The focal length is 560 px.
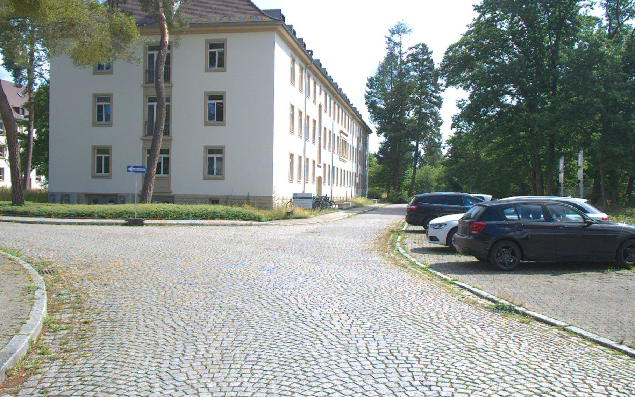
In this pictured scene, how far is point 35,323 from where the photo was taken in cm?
639

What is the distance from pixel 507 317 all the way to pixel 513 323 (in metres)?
0.39

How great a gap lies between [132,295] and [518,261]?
7.78 metres

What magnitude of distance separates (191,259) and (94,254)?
2835 millimetres

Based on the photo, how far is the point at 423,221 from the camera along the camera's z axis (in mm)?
23376

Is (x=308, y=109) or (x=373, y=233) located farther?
(x=308, y=109)

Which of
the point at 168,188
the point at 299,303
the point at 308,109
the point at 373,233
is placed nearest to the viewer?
the point at 299,303

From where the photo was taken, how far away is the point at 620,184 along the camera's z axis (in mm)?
56647

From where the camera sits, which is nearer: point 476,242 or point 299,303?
point 299,303

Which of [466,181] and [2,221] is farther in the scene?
[466,181]

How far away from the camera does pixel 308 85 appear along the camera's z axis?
4944 centimetres

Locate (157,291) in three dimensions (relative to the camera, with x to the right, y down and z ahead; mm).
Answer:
(-2450, 1368, 8698)

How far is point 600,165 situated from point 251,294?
152 feet

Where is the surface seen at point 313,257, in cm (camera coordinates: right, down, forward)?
(-10, 130, 1298)

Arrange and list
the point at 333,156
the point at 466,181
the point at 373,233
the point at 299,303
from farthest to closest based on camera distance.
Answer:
the point at 333,156
the point at 466,181
the point at 373,233
the point at 299,303

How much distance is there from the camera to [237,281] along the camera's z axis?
9468 mm

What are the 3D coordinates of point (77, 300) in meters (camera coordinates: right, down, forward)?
(-3.44, 1.40, 8.14)

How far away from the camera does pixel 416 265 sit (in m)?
12.6

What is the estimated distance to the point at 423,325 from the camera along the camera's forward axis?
657cm

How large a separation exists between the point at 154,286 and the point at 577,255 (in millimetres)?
8618

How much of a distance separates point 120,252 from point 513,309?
9.48 meters

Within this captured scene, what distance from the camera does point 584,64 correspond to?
148 feet

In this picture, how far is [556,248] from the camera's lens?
11.9 metres
